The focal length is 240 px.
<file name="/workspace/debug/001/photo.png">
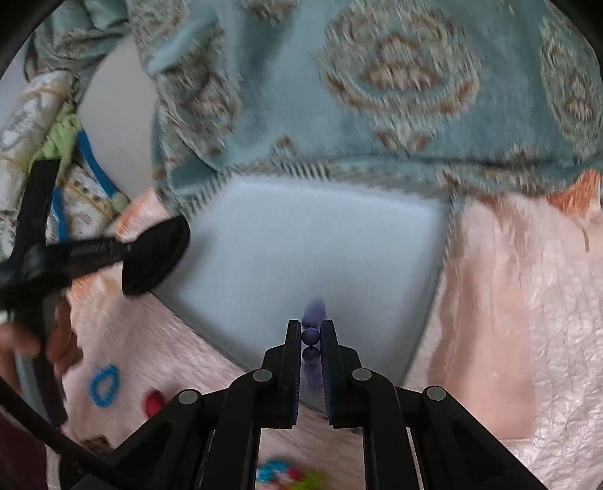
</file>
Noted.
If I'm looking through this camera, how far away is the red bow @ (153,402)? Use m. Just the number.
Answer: 0.138
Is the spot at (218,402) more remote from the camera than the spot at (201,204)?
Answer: no
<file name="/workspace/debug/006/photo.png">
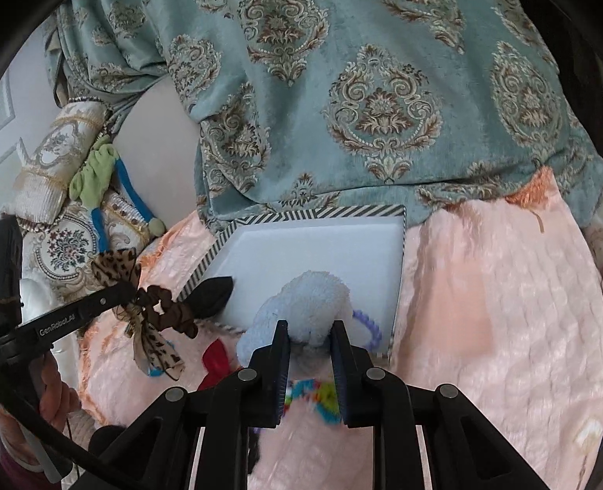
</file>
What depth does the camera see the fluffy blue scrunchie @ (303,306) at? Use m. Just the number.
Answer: 0.119
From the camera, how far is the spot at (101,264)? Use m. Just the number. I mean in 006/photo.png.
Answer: 0.157
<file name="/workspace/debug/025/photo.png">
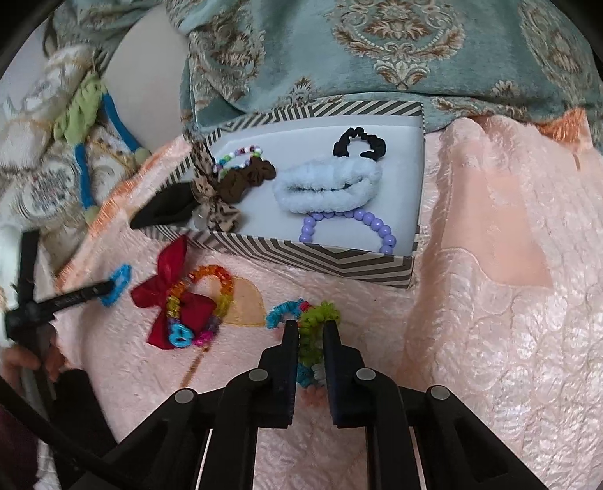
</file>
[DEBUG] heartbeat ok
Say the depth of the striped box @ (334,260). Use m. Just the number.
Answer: 0.142
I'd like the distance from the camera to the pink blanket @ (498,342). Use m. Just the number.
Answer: 0.091
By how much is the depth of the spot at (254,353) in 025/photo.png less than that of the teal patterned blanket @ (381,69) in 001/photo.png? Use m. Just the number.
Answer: 0.087
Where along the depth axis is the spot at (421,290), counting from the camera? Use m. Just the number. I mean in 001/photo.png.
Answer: 0.179
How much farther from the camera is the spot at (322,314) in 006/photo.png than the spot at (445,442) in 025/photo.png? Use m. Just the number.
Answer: 0.074
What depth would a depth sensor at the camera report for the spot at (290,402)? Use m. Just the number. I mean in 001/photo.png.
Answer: 0.061
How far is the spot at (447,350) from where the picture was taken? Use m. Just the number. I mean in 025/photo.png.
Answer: 0.090
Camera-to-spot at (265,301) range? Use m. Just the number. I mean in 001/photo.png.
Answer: 0.219
